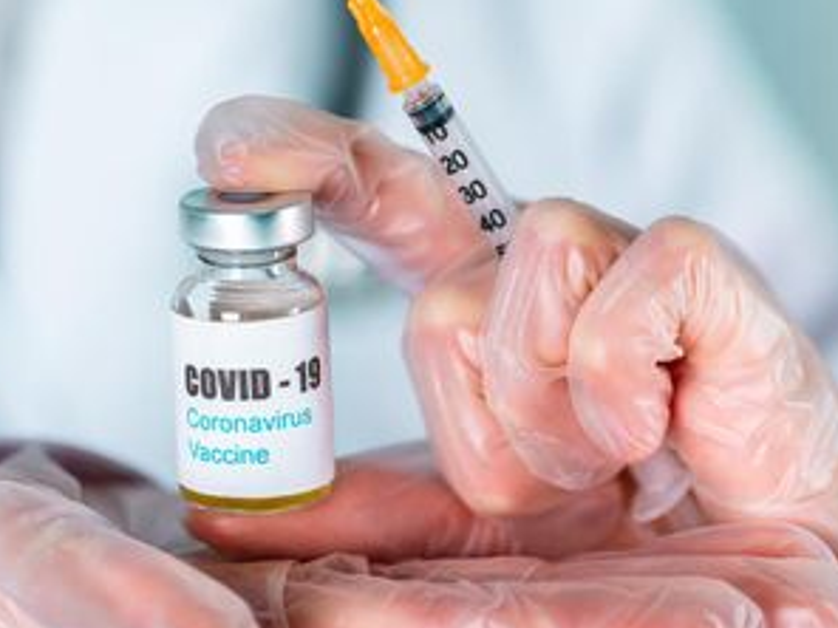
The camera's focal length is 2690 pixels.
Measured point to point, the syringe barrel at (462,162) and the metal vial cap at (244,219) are 46 mm apart.
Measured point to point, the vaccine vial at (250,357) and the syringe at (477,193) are 48 mm apart.
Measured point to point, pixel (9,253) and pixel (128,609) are 198 mm apart.
